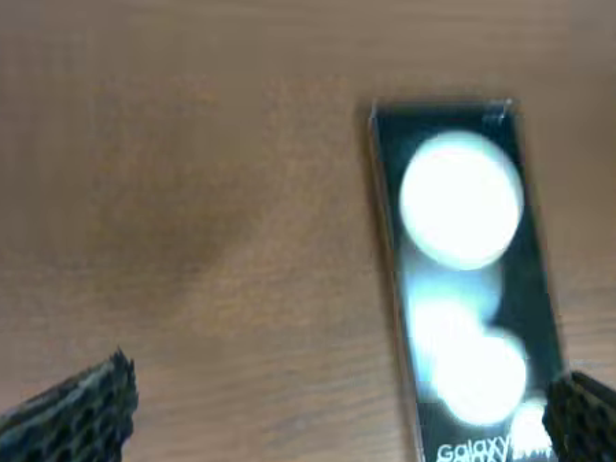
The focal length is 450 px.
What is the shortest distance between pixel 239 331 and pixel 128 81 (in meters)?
0.112

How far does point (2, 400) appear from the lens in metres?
0.161

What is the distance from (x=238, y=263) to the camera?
0.180 metres

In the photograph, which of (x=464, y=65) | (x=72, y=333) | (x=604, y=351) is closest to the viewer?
(x=72, y=333)

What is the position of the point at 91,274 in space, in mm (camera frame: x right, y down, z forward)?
(-80, 16, 173)

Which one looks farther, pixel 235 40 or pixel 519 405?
pixel 235 40

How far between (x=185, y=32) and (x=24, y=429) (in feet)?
0.575

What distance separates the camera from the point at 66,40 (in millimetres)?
193

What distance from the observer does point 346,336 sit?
0.178 meters

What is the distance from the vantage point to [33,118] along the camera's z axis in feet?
0.603

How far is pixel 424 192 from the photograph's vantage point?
0.188 meters

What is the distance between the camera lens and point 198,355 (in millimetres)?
171

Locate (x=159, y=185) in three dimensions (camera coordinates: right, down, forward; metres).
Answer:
(-0.058, -0.018, 0.183)

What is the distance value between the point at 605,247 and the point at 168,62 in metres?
0.218

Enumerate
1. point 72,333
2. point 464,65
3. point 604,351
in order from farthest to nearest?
point 464,65 → point 604,351 → point 72,333

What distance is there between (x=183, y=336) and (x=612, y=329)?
7.42 inches

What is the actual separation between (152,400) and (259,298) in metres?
0.052

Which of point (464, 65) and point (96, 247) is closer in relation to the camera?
point (96, 247)

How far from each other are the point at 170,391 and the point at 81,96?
12.2 cm

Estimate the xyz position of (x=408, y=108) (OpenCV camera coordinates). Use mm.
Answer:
(45, -55, 197)

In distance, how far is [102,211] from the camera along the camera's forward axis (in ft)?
0.586

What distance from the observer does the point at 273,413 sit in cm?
16.9
